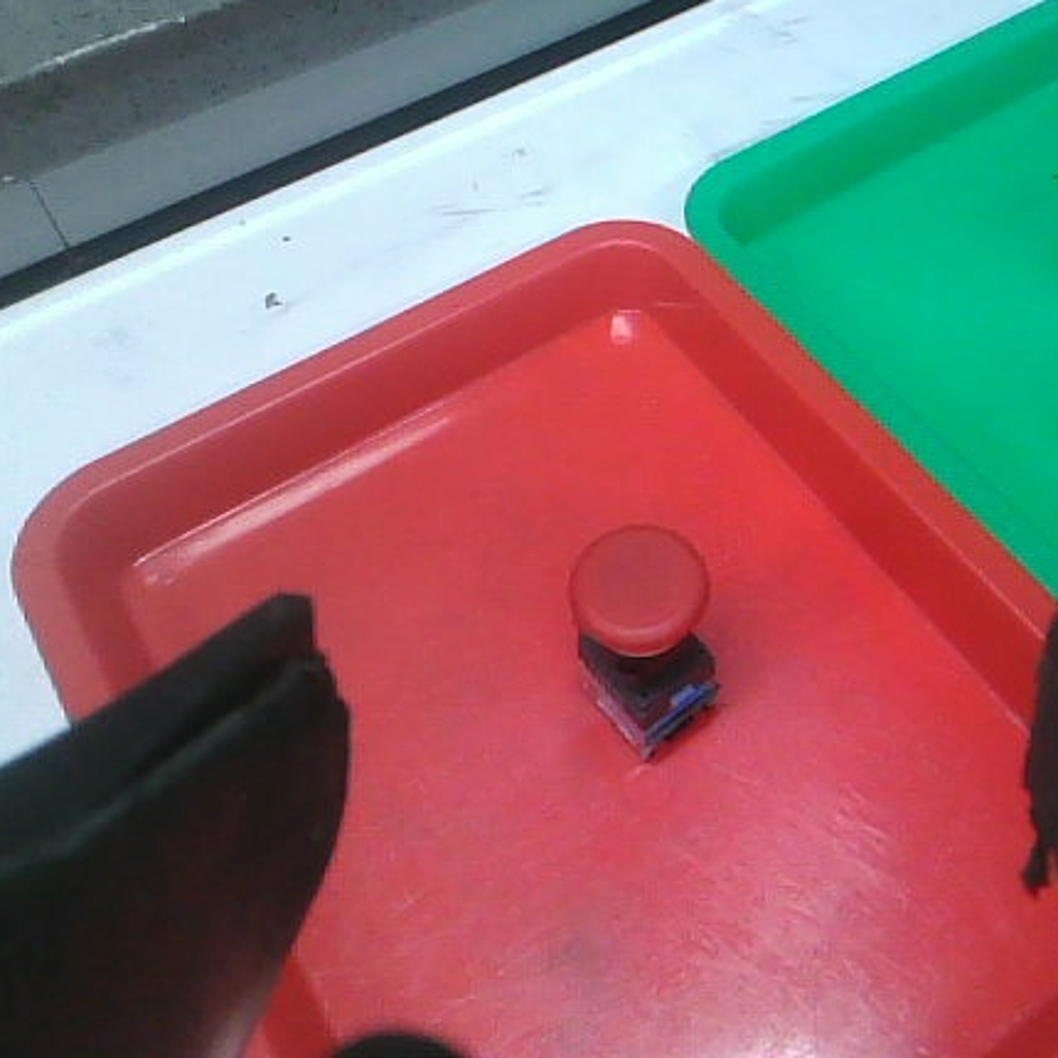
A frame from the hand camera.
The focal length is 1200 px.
**In the picture, is moving to the red tray at pixel (793, 886) from the centre a move away from or towards the right edge?**
Towards.

**Which way, left or right, should the robot turn its wrist to bring the red tray at pixel (793, 886) to the middle of the picture?**
Right.

